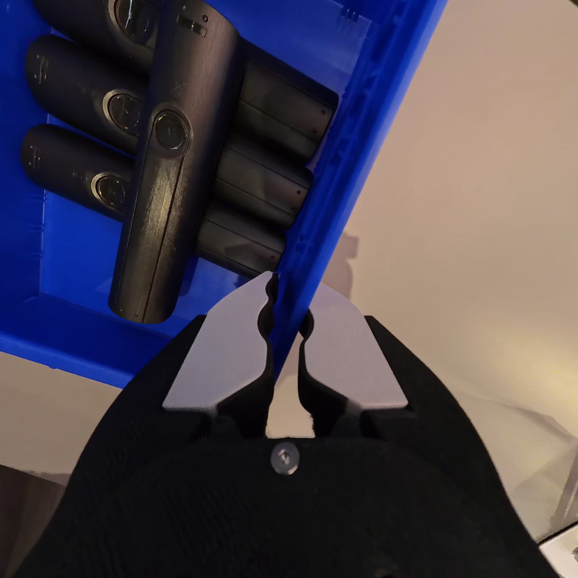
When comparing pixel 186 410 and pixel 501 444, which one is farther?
pixel 501 444

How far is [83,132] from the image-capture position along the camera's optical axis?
157 millimetres

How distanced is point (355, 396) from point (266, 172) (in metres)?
0.131

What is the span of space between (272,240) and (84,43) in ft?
0.484

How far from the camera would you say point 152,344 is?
0.669ft

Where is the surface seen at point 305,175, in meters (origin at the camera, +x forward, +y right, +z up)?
(0.149, 0.010, 0.070)

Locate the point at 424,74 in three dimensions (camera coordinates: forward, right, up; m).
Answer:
(0.155, 0.087, 0.137)

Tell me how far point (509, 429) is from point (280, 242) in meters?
0.298

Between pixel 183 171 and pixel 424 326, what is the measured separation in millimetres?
215

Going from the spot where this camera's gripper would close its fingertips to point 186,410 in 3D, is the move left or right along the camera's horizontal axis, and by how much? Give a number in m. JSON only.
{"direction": "left", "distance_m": 0.026}

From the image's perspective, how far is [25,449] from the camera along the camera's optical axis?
0.272 metres

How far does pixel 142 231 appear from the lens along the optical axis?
5.32 inches

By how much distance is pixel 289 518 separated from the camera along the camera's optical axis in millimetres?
42

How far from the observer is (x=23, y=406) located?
25.2 cm

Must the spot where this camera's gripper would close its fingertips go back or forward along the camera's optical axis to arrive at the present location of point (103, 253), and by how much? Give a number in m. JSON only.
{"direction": "forward", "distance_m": 0.046}

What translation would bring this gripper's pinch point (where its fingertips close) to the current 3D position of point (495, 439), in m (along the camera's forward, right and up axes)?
(0.105, 0.214, -0.161)

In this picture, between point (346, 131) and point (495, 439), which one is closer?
point (346, 131)

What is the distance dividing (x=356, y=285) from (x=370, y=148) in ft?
0.419

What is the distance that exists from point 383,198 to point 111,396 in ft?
1.025

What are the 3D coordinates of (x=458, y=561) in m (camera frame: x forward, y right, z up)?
(0.038, 0.027, -0.043)

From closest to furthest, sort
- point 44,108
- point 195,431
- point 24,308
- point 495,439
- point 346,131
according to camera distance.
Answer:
point 195,431, point 346,131, point 44,108, point 24,308, point 495,439

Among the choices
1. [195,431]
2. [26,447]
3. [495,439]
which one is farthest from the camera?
[26,447]

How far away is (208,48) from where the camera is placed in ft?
0.356

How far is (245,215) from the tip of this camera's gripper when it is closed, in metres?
0.053

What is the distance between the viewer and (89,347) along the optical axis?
0.601ft

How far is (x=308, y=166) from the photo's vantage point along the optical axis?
6.31 inches

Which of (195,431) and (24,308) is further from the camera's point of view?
(24,308)
